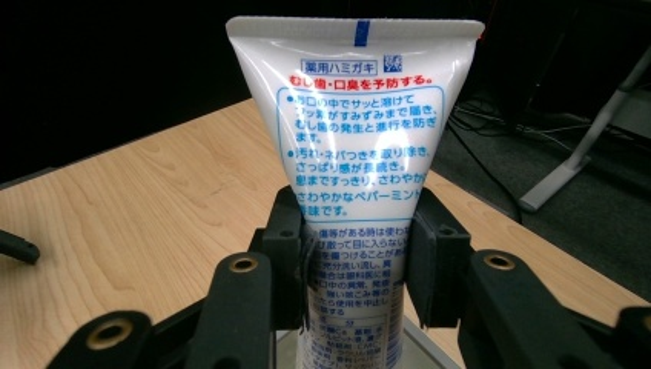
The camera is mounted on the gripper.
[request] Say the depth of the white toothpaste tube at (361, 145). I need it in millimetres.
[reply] 78 mm.
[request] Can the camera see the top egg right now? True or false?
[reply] False.
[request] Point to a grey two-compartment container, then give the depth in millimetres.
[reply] No grey two-compartment container in this image.
